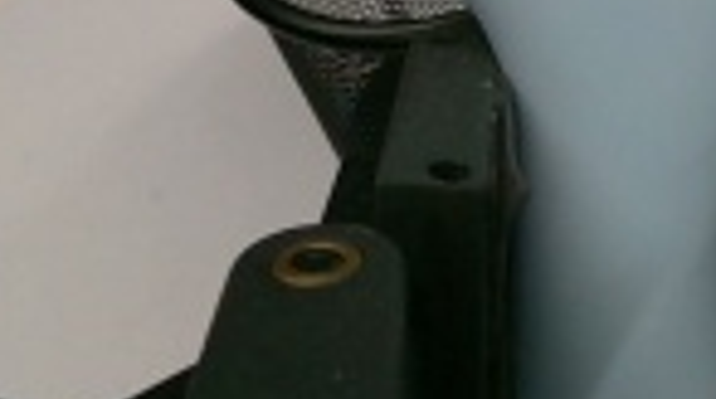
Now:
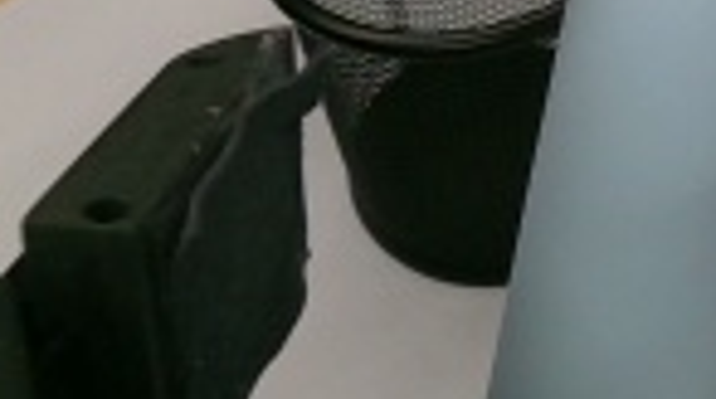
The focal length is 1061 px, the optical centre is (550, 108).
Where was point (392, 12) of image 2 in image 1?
[386, 0]
